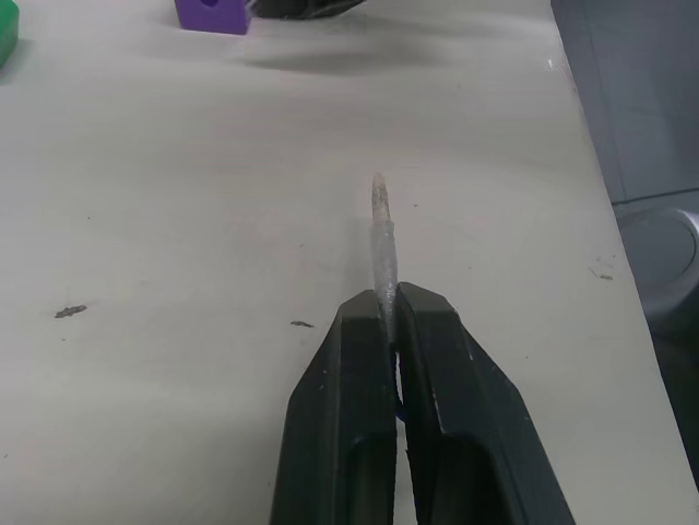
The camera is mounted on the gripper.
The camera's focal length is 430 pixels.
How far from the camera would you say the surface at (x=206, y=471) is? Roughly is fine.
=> 0.10 metres
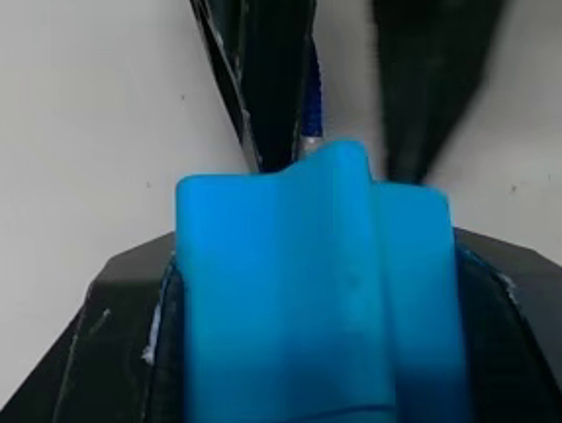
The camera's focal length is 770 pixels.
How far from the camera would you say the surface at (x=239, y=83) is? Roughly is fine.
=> 0.09 metres
